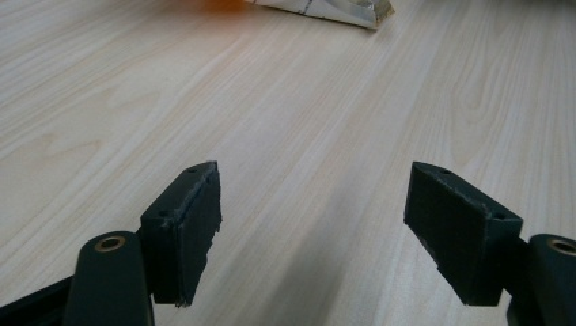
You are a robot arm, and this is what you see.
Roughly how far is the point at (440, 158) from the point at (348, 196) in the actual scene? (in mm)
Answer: Just about 63 mm.
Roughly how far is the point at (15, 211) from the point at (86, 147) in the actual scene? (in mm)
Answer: Just about 38 mm.
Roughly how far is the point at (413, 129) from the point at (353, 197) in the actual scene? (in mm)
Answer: Just about 63 mm.
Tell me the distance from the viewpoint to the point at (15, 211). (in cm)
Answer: I'd estimate 12.6 cm.
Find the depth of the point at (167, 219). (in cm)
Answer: The camera is 6.6 cm from the point at (167, 219).
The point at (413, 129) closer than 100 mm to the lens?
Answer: No.
